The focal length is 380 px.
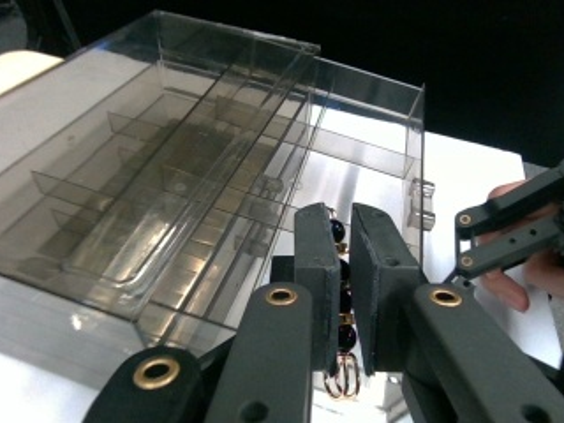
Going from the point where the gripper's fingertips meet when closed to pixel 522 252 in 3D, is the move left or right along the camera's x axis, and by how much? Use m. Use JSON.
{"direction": "right", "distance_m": 0.097}

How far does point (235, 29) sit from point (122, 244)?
16.9 centimetres

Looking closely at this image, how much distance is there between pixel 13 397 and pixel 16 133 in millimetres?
137

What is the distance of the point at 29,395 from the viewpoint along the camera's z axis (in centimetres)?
19.9

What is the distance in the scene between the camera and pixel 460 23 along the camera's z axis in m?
0.616

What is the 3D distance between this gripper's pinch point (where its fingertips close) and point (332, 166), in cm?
23.7

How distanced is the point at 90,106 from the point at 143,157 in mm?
63

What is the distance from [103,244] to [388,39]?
24.46 inches

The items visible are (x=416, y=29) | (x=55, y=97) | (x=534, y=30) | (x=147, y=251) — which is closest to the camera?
(x=55, y=97)

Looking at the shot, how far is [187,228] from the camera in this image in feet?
0.505

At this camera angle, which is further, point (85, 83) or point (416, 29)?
point (416, 29)

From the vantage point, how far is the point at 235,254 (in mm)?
219

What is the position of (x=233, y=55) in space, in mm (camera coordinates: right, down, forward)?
(-36, -117, 289)

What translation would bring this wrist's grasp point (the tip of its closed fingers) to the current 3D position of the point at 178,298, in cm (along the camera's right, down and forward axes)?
(-5.9, 2.9, 4.8)

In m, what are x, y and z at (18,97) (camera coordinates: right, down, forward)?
(-0.140, -0.060, 0.211)

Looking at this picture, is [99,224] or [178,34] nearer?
[99,224]

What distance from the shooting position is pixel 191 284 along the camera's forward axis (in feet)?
0.557

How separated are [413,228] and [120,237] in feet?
0.628

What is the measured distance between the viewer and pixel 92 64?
0.254 m

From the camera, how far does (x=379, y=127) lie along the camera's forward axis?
0.391 metres

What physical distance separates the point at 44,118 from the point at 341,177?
21.8 cm

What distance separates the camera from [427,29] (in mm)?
642

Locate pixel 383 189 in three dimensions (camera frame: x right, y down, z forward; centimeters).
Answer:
(8.8, -1.9, 32.8)

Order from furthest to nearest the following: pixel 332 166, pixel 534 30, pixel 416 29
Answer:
pixel 416 29
pixel 534 30
pixel 332 166

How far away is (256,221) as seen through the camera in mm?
243

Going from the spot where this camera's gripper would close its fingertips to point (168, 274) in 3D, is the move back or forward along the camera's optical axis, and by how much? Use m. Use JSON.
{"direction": "forward", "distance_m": 0.032}

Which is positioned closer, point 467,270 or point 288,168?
point 467,270
